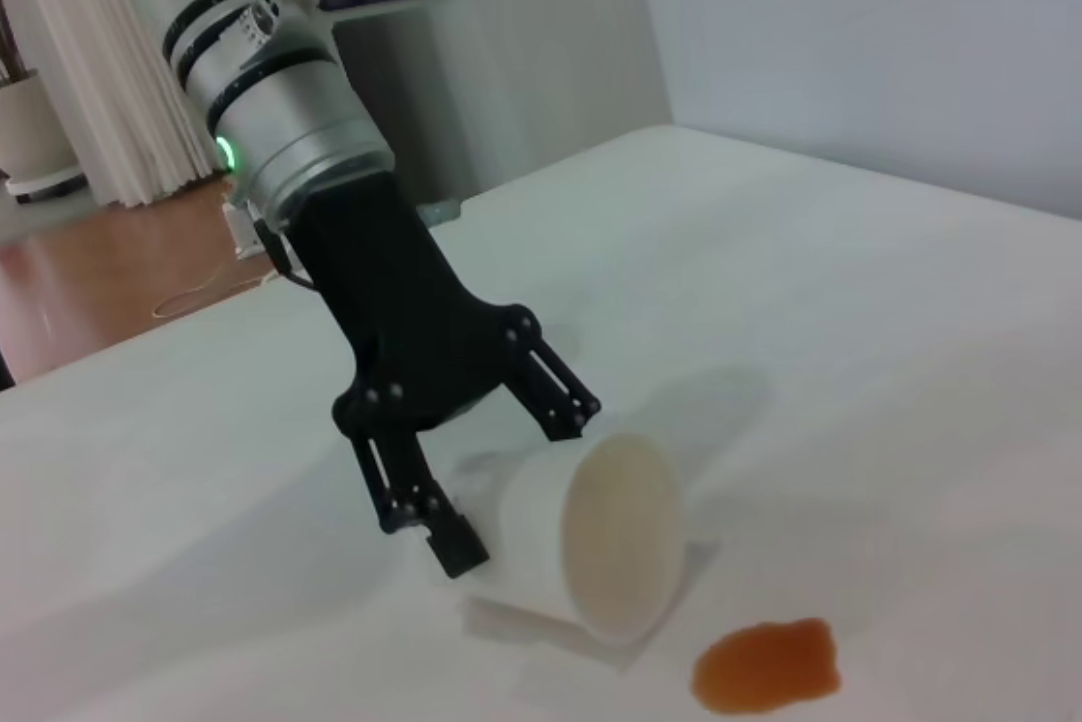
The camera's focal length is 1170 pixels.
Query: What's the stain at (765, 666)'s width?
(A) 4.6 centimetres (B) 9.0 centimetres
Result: (A)
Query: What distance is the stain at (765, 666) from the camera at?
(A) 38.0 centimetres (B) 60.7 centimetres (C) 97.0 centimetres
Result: (A)
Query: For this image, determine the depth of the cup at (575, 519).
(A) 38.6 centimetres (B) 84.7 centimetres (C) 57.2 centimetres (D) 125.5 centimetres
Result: (A)
